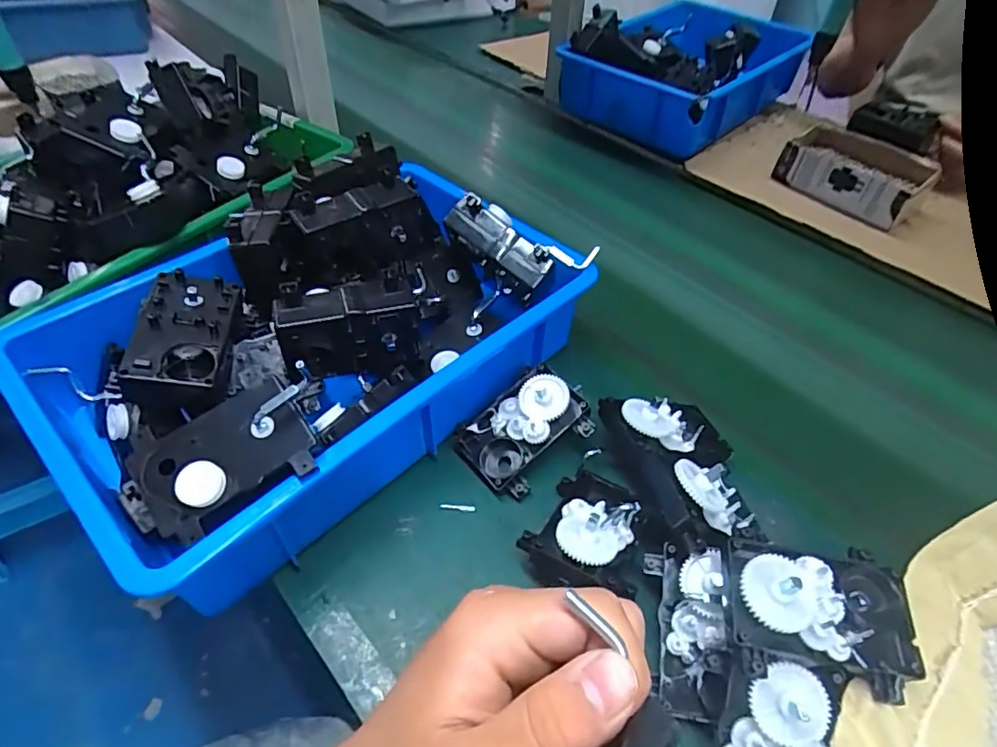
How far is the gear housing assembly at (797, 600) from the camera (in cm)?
32.7
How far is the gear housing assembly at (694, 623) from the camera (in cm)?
35.7
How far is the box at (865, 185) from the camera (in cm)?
80.4
